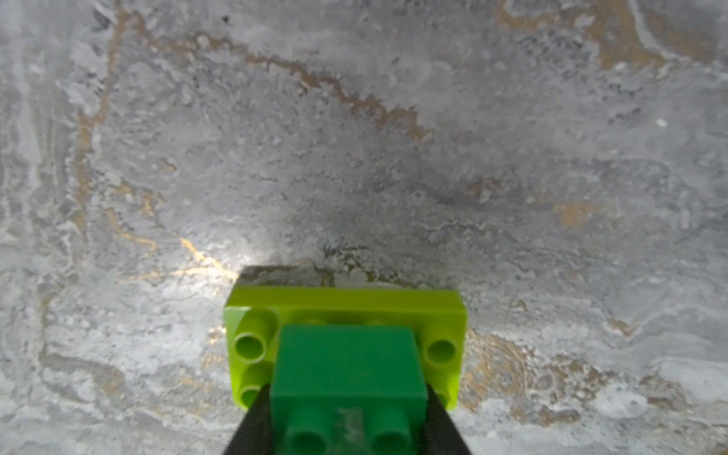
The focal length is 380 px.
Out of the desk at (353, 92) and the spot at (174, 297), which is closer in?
desk at (353, 92)
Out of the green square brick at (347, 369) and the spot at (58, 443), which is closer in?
green square brick at (347, 369)
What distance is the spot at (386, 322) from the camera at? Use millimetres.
96
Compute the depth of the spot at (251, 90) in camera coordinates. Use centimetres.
9
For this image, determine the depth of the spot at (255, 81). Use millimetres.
86
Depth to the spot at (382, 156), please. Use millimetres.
95
